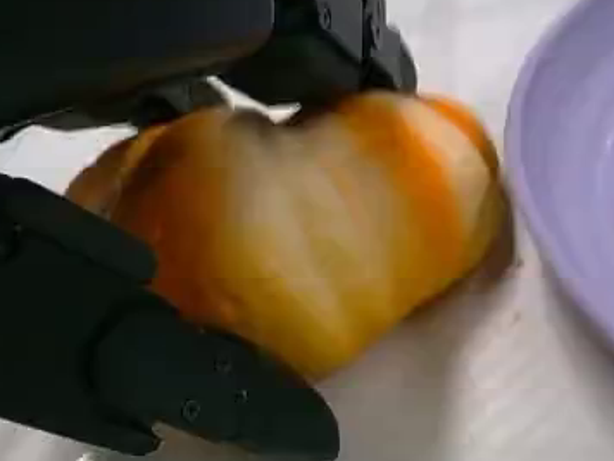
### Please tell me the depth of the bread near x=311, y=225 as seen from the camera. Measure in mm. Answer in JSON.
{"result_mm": 126}

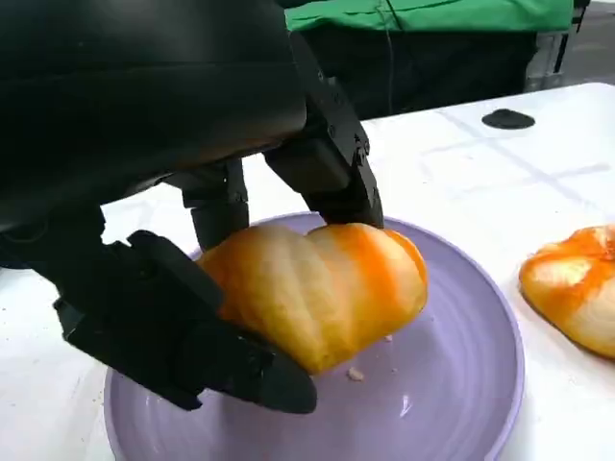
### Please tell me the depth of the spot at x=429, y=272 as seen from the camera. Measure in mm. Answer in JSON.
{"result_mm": 234}

